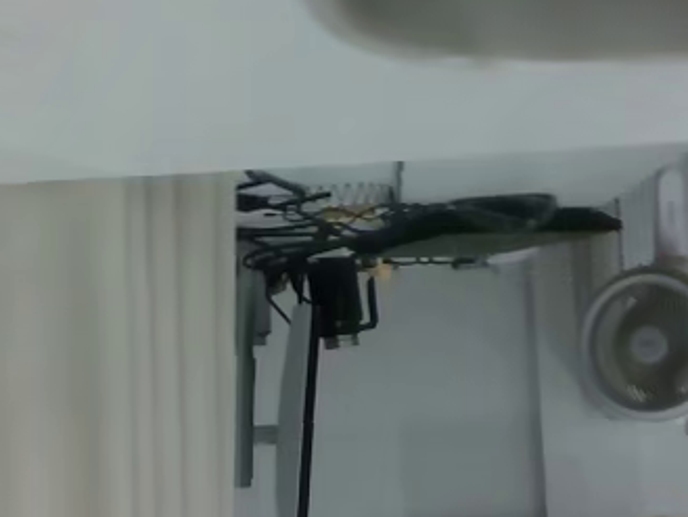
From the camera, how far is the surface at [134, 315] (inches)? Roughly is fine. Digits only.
32

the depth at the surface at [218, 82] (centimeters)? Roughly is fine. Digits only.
51

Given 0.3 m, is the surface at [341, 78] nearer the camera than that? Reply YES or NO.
NO

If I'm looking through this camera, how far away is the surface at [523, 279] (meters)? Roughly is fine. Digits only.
2.47

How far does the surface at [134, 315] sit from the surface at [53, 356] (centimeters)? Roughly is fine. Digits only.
6

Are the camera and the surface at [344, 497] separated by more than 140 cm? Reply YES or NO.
YES

